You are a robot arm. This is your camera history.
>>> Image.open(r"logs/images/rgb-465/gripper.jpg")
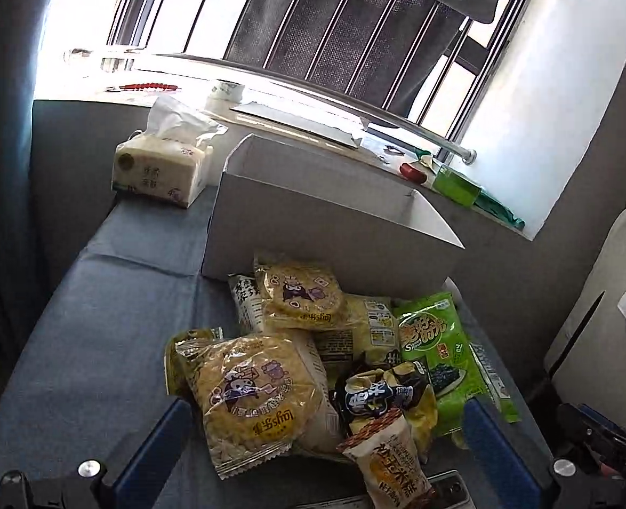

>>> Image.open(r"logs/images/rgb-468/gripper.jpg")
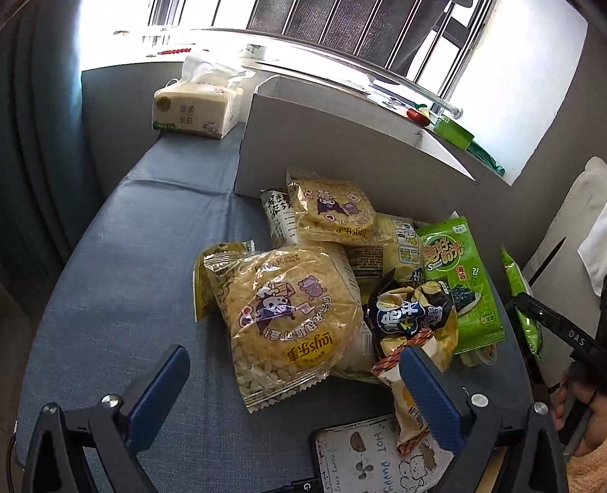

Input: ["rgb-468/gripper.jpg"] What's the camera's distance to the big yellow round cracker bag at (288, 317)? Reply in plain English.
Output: Its depth is about 13.2 centimeters.
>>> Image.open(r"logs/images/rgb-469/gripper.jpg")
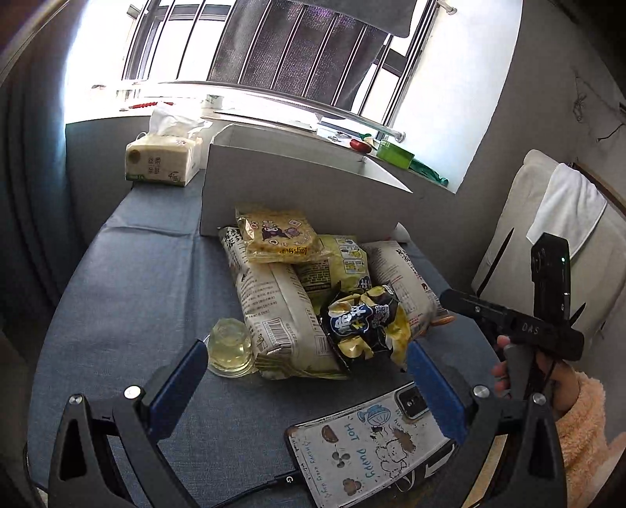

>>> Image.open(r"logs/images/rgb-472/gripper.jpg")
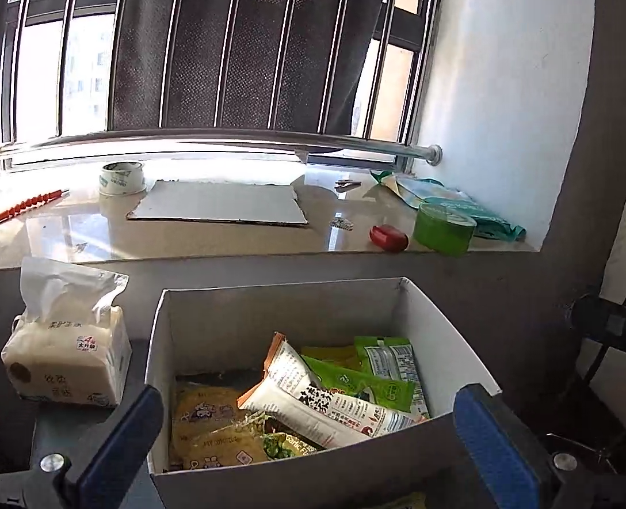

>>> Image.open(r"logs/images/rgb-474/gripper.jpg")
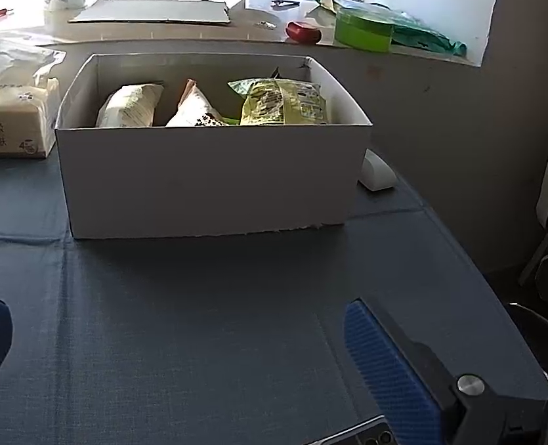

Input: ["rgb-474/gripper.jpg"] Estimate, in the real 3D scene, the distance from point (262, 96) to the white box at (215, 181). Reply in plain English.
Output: Just about 11.0 centimeters.
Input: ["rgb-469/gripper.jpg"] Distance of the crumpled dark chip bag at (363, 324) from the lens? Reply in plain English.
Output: Roughly 19.6 centimeters from the viewpoint.
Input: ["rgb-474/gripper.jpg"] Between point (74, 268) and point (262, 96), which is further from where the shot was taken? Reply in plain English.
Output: Point (262, 96) is the farther one.
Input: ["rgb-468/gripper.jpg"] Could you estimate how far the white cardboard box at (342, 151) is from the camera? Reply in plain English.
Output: I'd say 24.6 centimeters.
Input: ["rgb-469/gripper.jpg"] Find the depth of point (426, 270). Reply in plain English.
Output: Somewhere near 40.6 centimeters.
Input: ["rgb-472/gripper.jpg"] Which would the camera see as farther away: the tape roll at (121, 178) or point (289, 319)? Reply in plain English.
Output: The tape roll at (121, 178) is further.
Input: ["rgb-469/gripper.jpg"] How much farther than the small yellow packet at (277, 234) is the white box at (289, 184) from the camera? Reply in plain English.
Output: It's 4.1 centimeters farther away.
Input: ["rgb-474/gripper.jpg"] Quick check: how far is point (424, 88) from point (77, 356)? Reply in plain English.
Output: roughly 69.7 centimeters
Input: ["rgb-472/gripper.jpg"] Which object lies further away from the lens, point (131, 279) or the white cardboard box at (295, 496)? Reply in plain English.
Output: Point (131, 279), by depth.
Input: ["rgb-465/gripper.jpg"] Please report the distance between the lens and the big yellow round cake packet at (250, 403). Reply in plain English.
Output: 17.7 centimeters.
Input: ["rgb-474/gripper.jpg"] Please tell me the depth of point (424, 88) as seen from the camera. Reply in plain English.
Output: I'd say 69.1 centimeters.
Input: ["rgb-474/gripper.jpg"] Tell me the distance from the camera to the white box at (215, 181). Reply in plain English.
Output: The depth is 34.9 centimeters.
